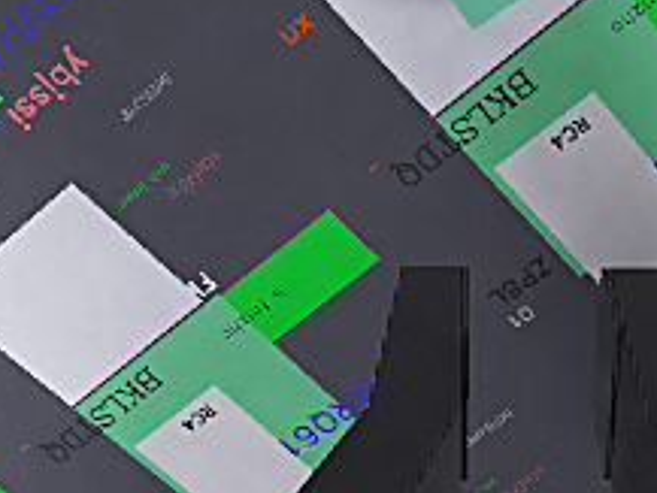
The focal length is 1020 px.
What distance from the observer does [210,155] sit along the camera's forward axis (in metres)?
0.42

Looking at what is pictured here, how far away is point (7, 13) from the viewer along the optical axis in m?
0.40

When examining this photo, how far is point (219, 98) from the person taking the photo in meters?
0.41

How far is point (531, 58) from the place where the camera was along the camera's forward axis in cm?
39.2

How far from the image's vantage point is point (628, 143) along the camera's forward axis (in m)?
0.41
